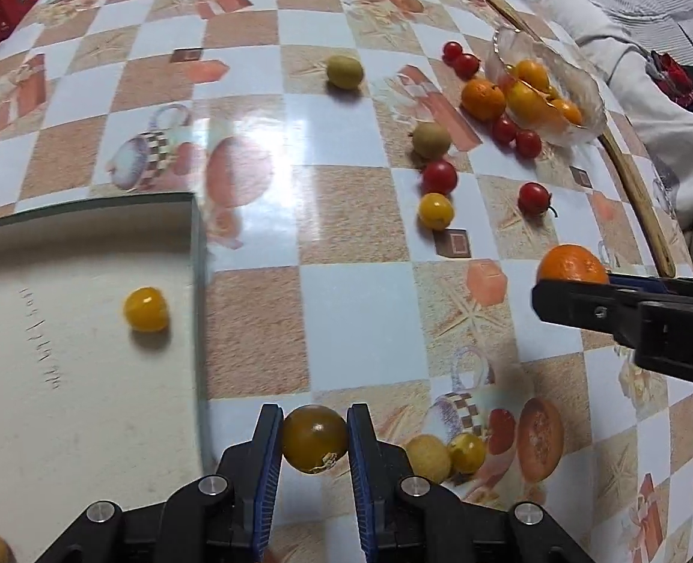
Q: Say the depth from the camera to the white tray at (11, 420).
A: ~12.8 centimeters
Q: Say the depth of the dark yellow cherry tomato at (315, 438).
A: ~10.6 centimeters
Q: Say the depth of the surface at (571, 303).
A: ~13.1 centimeters
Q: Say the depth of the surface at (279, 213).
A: ~20.6 centimeters
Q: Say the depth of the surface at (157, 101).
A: ~21.9 centimeters
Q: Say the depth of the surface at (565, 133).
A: ~24.6 centimeters
